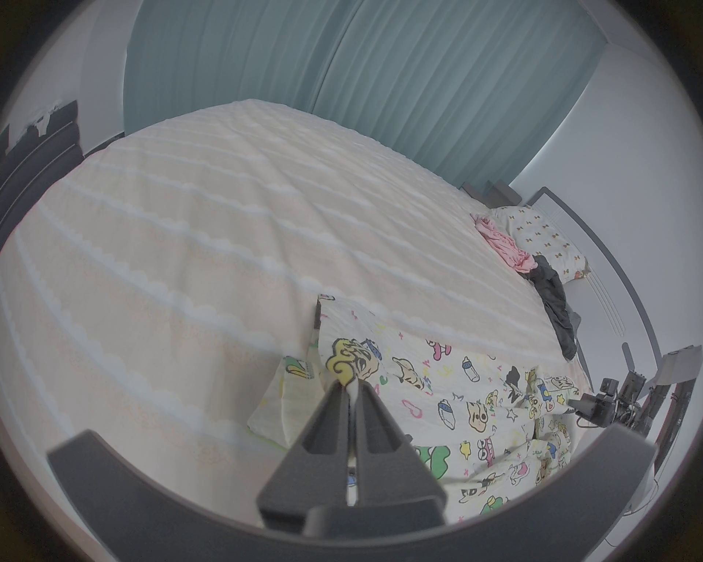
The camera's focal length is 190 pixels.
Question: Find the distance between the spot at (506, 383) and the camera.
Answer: around 21.1 cm

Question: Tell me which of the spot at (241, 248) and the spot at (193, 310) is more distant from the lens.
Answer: the spot at (241, 248)

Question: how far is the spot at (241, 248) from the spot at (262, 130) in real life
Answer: around 48.2 cm

